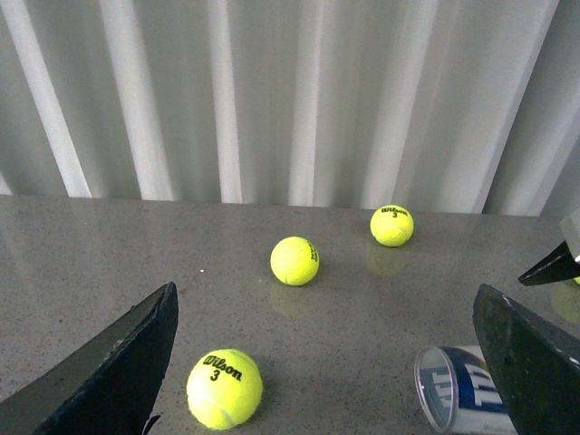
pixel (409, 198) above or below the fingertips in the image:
above
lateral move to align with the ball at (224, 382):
6 cm left
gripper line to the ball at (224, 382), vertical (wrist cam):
20 cm down
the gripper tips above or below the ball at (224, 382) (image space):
above
